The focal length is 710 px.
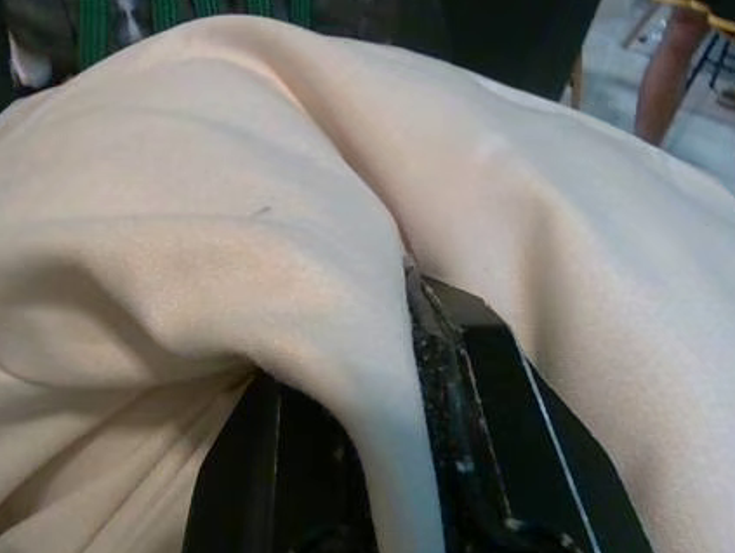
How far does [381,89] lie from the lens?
0.122 metres

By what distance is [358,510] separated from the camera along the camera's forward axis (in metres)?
0.061

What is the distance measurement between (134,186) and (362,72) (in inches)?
2.12

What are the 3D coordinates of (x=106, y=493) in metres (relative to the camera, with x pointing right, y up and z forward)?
(-0.039, -0.032, 0.104)

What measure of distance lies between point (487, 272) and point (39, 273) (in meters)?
0.059

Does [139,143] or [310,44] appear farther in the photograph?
[310,44]

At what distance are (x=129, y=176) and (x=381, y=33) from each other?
0.417 metres

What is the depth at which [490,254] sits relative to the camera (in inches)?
4.01

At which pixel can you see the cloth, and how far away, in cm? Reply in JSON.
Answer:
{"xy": [181, 275], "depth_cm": 7.2}

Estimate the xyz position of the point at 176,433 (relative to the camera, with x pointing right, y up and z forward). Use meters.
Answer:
(-0.026, -0.021, 0.094)

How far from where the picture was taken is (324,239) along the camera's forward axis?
0.073m

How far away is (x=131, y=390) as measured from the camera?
0.090 m

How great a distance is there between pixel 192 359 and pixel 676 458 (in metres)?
0.052

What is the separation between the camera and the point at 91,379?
0.090 meters

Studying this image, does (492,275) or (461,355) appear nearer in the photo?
(461,355)

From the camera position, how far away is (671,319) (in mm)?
87

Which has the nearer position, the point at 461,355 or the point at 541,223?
the point at 461,355

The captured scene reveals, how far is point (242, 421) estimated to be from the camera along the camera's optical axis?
6.8cm
